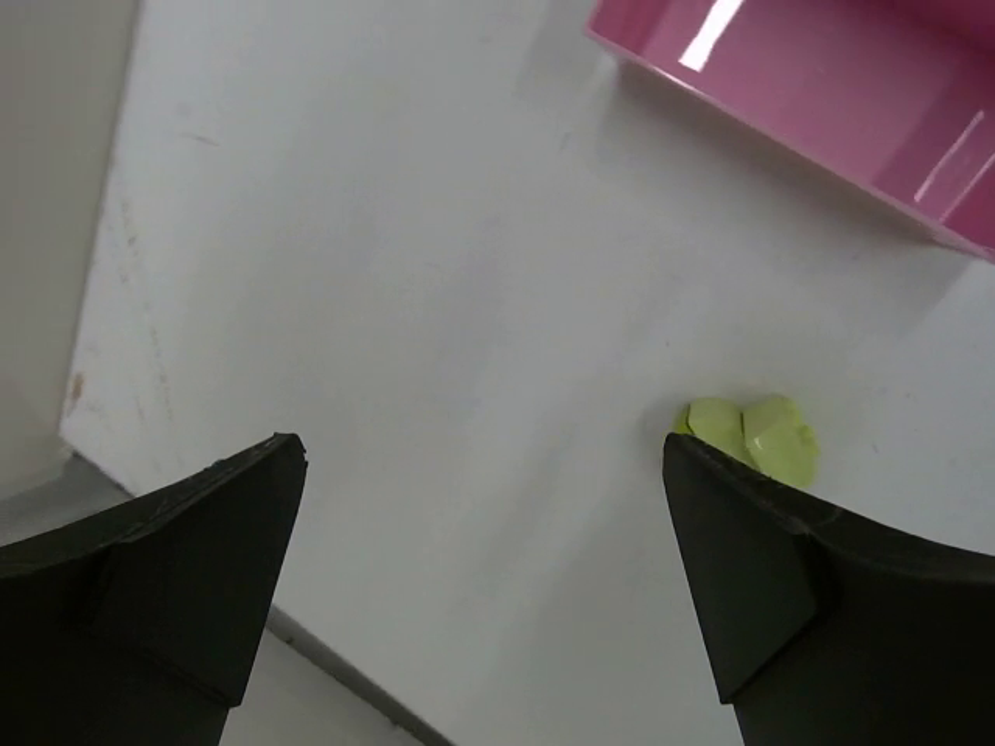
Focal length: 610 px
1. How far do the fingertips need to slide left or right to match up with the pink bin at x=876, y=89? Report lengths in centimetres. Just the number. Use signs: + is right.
+16.0
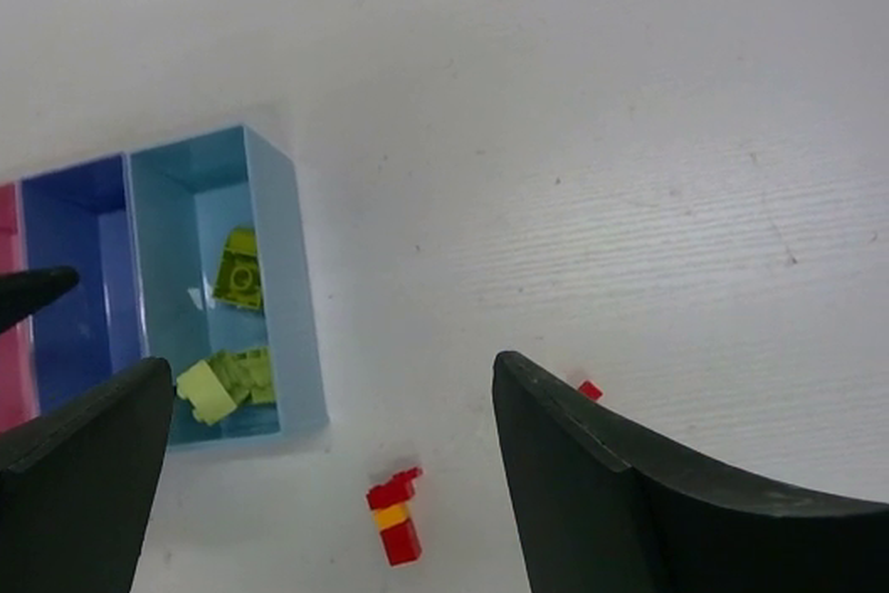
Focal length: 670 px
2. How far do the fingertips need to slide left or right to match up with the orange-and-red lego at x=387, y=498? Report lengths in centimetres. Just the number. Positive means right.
+2.4
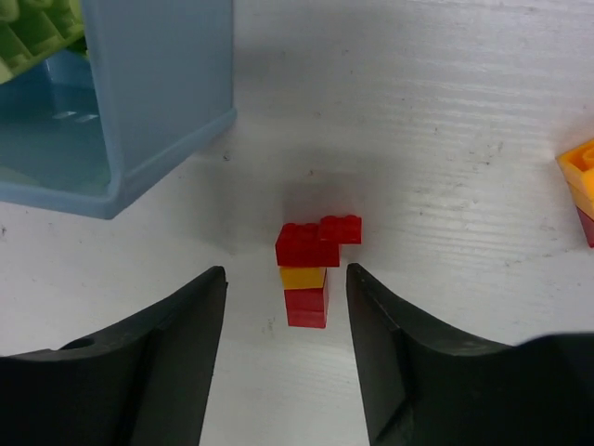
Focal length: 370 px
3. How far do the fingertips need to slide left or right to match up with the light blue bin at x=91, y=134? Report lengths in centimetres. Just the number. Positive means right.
-4.8
